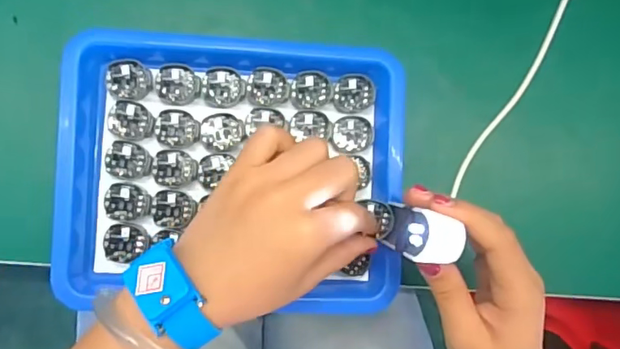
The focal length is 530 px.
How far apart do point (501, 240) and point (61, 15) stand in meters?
0.313

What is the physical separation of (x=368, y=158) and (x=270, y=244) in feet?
0.422

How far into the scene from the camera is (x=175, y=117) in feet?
1.143

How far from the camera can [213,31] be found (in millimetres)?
374

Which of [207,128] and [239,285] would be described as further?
[207,128]

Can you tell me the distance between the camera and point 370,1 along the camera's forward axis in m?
0.383

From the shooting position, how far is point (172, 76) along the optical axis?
0.349 meters

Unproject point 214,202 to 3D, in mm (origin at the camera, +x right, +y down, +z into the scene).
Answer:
(-51, 15, 284)

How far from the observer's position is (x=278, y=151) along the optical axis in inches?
11.54

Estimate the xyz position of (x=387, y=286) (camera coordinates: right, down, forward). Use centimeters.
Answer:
(5.1, 7.4, 34.9)

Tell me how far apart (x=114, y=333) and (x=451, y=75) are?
279 millimetres

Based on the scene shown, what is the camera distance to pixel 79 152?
13.60 inches

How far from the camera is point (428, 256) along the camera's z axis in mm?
271

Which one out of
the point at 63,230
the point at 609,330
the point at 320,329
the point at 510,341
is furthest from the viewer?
the point at 609,330

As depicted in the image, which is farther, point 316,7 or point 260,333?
point 260,333

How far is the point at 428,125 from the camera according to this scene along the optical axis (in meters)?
0.383

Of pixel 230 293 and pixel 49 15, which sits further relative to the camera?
pixel 49 15

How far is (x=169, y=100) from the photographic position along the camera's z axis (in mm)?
349

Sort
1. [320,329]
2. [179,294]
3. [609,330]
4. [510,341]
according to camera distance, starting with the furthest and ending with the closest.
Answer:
[609,330]
[320,329]
[510,341]
[179,294]

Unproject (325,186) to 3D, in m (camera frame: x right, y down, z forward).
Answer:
(0.008, 0.006, 0.280)

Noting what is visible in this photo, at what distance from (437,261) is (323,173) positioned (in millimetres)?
74

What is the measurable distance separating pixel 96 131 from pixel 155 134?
0.132 ft

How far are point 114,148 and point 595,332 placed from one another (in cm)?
67.5
